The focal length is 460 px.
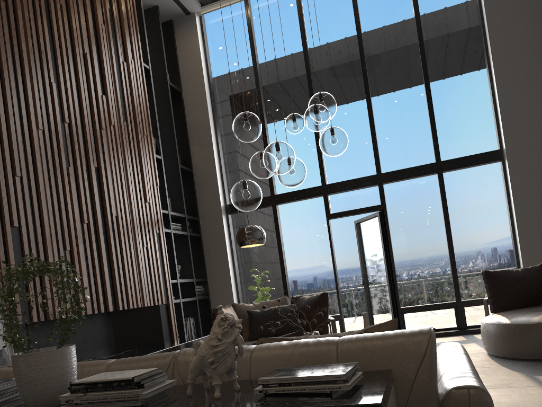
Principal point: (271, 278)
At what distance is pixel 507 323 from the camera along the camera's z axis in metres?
4.57

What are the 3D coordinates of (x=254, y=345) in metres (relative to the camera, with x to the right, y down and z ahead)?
(-0.06, 0.26, 1.79)

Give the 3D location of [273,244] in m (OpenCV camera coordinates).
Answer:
(0.04, -0.58, 7.68)

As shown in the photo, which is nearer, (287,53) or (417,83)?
(417,83)

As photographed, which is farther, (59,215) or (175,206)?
(175,206)

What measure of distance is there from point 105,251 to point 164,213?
1.82 metres

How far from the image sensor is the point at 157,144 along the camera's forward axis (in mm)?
6879

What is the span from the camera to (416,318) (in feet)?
22.9

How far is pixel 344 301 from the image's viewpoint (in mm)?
11944

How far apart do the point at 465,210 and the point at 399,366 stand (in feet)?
19.4

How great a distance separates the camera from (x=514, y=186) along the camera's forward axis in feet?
20.7

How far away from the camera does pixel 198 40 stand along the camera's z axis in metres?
7.72

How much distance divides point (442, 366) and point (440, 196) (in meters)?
5.50

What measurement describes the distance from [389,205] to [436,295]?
153 cm

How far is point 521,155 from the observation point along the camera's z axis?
627 centimetres

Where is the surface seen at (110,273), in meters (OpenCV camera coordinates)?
(-1.78, -0.06, 5.16)

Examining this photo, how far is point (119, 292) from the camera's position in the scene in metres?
5.20

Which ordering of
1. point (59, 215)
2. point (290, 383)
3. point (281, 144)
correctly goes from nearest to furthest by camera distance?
point (290, 383) < point (281, 144) < point (59, 215)

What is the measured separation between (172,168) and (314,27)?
3.19 meters

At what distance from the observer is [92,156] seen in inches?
200

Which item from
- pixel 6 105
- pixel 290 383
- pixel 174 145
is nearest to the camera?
pixel 290 383

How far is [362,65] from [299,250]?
2.98 m
